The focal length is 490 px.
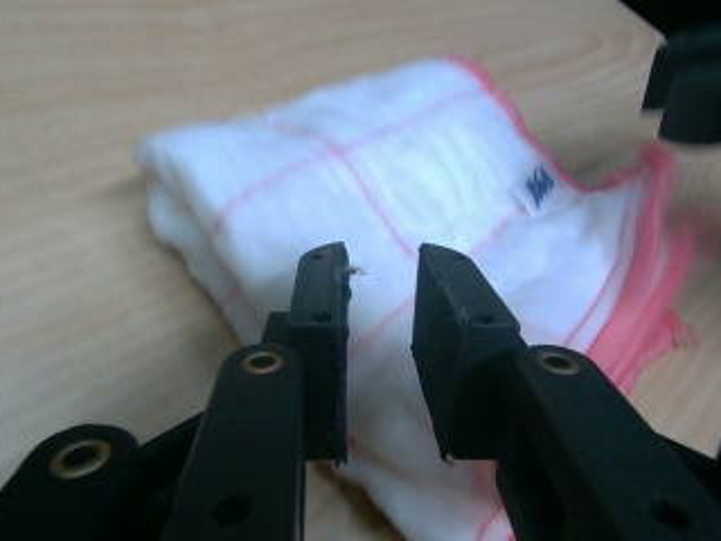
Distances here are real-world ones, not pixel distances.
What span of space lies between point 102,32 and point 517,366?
18.7 centimetres

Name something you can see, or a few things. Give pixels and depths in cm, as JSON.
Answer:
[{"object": "cloth", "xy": [399, 192], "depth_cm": 14.4}]

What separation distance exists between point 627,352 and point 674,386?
0.085 feet

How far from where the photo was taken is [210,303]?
13.1 centimetres

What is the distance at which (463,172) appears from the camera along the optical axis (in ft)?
0.53

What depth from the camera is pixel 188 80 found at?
17.7 cm

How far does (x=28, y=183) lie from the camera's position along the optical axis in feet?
0.43

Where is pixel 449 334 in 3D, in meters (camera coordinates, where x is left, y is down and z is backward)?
(-0.014, 0.010, -0.079)

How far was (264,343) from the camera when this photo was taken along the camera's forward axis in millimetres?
74

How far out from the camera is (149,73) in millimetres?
172

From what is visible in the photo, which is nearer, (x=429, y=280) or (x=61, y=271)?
(x=429, y=280)

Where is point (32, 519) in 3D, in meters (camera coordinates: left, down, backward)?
(0.034, 0.026, -0.048)

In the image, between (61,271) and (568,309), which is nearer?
(61,271)

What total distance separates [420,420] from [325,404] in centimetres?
2.6

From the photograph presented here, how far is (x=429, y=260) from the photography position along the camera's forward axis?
0.309 ft

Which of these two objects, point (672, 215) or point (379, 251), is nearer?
point (379, 251)

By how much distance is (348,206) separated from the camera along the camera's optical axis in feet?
0.44
